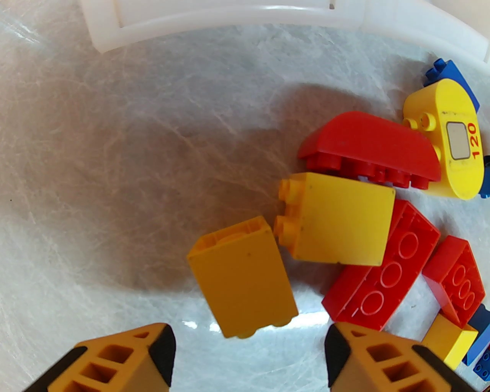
How far do I shift left or right to line up with the yellow brick @ (242, 275)? In metres, please.
0.005 m to the right
